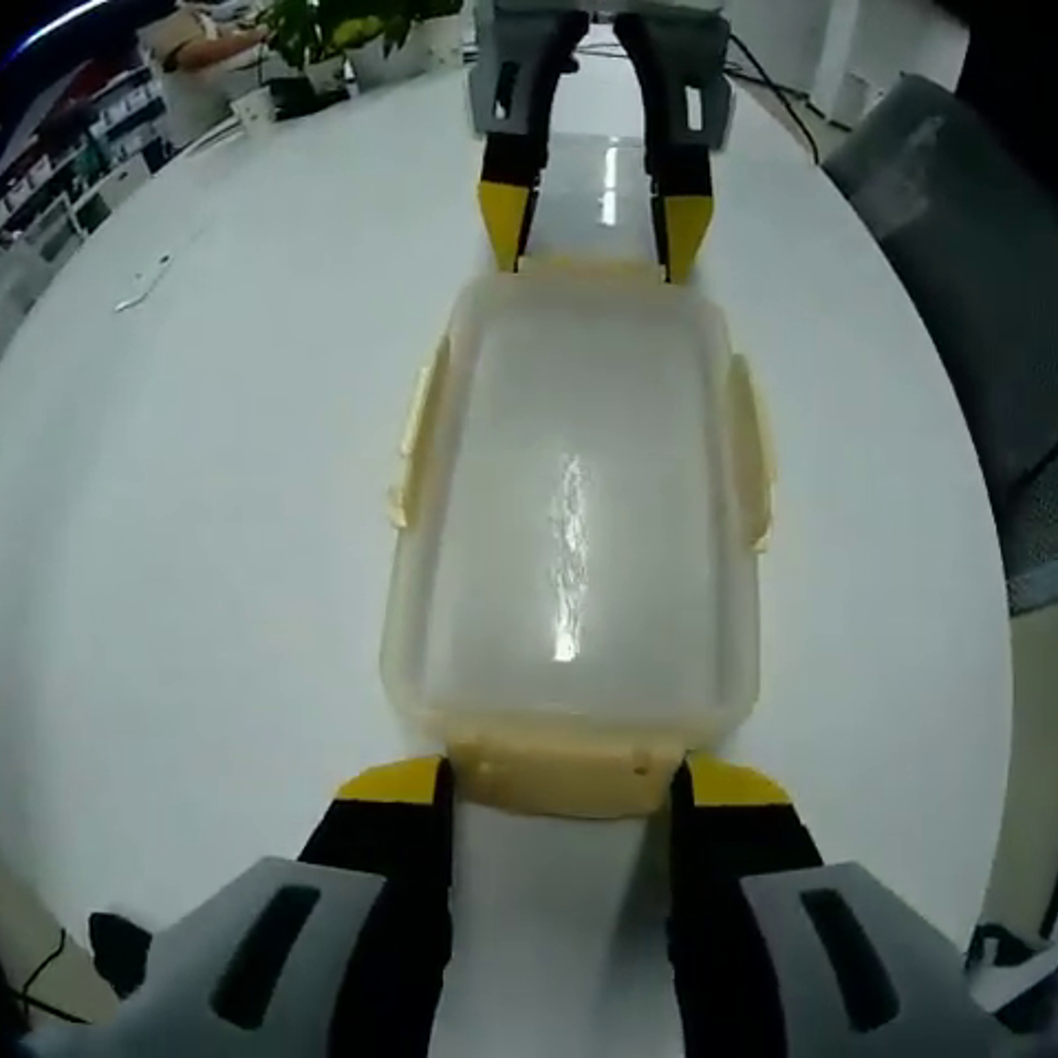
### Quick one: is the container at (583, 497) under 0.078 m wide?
No

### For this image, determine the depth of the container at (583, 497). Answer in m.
0.15

